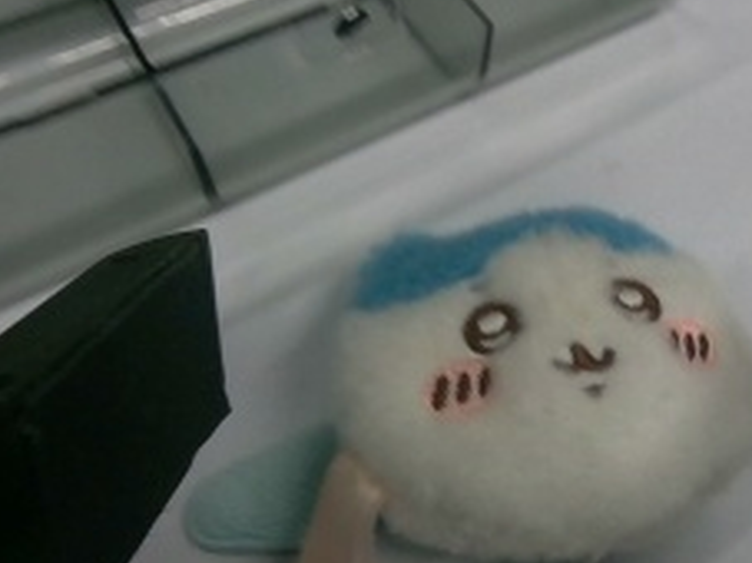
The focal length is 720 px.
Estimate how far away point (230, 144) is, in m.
0.12
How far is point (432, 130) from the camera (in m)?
0.15
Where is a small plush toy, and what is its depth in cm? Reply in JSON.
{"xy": [551, 382], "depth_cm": 9.5}
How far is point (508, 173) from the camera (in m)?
0.15
